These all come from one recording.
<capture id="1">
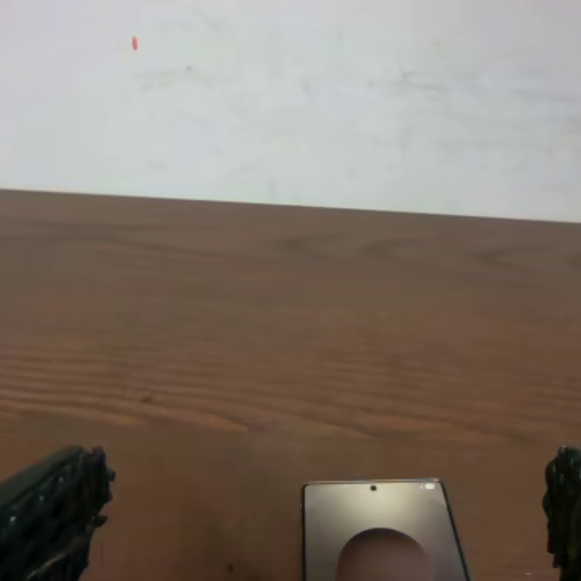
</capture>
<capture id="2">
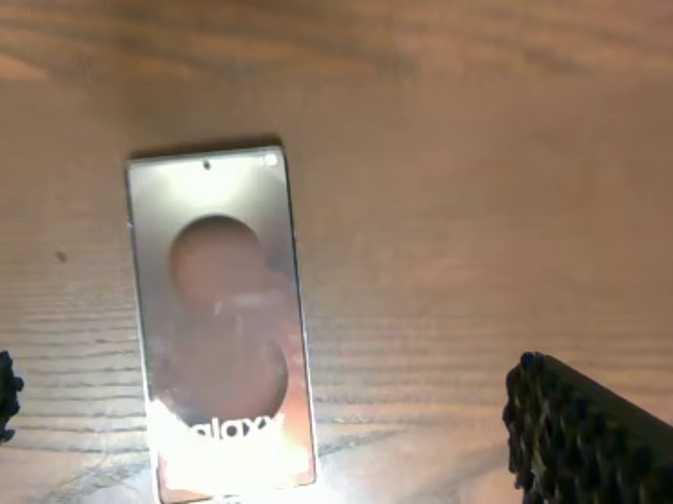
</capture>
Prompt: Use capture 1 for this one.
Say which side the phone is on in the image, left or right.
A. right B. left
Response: A

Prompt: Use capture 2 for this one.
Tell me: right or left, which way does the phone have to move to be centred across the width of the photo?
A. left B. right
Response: B

